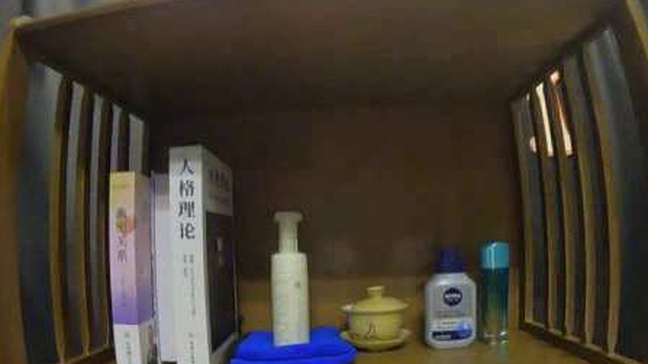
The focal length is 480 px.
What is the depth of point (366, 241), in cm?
64.0
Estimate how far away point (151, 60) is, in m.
0.451
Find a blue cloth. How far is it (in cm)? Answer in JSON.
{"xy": [260, 358], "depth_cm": 47.3}
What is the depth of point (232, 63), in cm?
47.9
